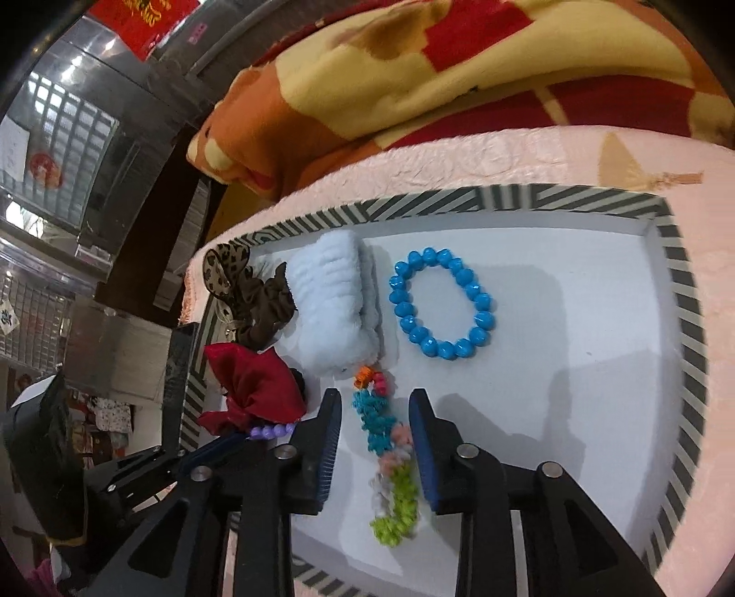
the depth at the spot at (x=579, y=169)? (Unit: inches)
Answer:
4.6 in
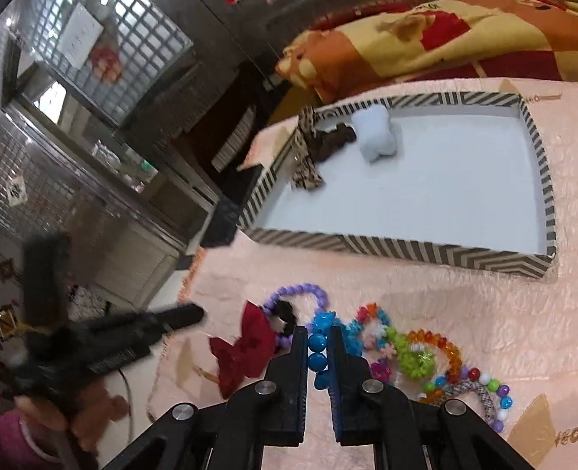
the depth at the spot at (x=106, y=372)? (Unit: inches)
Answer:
4.6 in
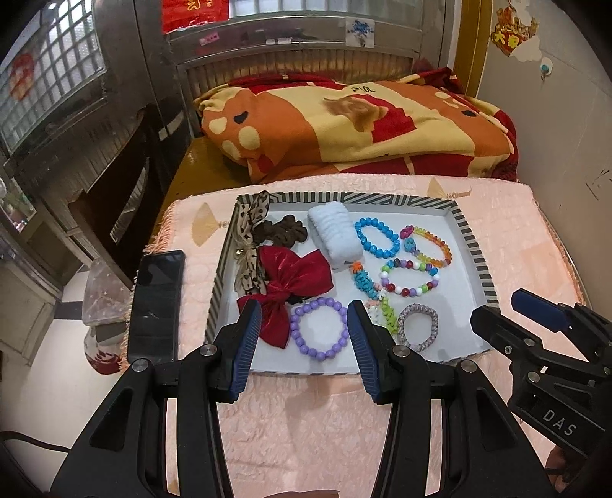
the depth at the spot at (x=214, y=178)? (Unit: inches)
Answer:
16.3 in
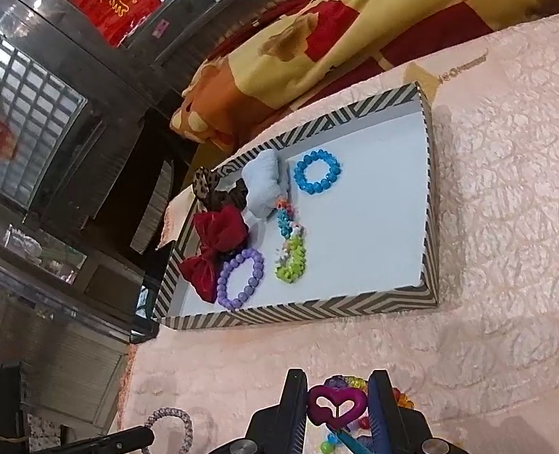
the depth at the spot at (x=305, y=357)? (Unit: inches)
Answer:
10.3 in
